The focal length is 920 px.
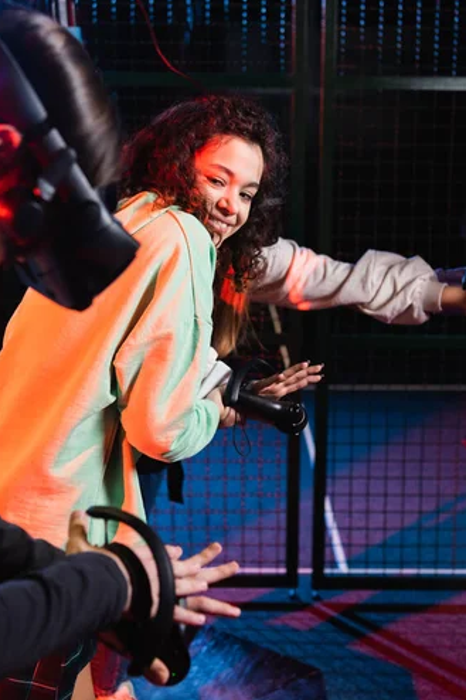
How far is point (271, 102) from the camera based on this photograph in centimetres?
855

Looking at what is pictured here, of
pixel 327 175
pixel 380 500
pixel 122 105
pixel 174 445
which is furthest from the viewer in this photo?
pixel 380 500

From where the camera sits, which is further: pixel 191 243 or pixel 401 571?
pixel 401 571

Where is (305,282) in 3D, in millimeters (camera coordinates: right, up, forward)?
(260, 242, 3292)

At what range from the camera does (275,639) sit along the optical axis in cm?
377

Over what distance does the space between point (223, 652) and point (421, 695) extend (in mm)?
758

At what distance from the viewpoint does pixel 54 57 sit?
121 centimetres

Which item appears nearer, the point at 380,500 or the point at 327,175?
the point at 327,175

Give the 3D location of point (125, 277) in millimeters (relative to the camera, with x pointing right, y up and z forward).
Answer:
(-224, 152, 1898)

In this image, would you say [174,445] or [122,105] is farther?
[122,105]

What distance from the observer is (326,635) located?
3.81 metres

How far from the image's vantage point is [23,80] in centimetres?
113

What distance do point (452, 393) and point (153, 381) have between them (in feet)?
24.5

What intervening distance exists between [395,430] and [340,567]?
309cm

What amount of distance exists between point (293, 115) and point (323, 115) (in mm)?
123

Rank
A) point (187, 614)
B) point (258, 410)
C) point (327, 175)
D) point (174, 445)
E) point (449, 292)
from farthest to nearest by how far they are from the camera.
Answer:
point (327, 175) > point (449, 292) > point (258, 410) > point (174, 445) > point (187, 614)

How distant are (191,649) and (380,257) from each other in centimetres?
167

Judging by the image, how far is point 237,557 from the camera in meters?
4.62

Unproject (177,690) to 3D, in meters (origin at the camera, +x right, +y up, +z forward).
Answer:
(-0.20, -1.23, 3.34)

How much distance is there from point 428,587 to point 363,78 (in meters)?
2.23

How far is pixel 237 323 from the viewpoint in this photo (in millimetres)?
2876

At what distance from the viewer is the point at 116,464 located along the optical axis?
2051 millimetres

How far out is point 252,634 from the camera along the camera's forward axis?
3818 millimetres
